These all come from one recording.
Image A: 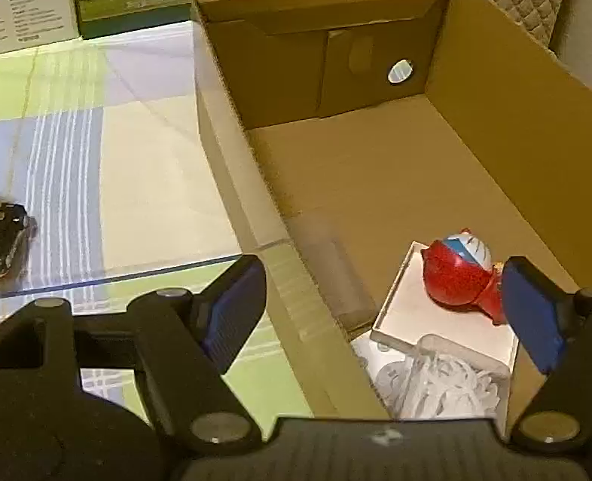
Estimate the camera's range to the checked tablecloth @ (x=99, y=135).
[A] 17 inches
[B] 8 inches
A
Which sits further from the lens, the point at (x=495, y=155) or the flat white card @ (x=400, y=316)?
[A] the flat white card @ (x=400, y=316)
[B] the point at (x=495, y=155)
B
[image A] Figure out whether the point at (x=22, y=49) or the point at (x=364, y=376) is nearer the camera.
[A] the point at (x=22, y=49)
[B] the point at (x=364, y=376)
B
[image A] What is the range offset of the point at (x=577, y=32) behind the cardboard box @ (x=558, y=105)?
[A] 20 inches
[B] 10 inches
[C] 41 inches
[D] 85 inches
A
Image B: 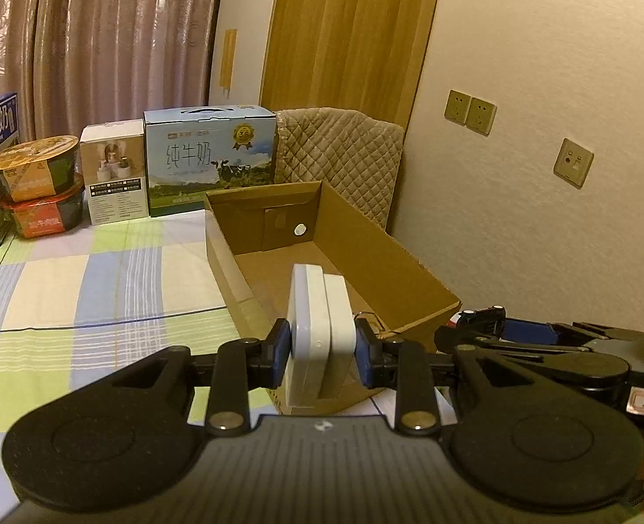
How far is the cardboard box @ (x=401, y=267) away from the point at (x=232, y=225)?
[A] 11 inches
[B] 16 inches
A
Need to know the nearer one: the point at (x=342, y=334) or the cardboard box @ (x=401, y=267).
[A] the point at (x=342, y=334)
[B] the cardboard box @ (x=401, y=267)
A
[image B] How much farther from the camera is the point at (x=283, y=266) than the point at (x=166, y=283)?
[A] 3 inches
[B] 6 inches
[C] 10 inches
A
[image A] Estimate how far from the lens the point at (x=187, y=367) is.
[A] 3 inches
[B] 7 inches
A
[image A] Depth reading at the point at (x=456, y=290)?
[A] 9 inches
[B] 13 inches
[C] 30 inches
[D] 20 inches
B
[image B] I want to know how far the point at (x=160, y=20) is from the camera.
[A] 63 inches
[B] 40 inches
B
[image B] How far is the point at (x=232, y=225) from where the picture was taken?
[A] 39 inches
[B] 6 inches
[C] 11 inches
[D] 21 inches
D
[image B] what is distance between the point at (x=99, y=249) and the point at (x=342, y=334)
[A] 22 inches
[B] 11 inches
A
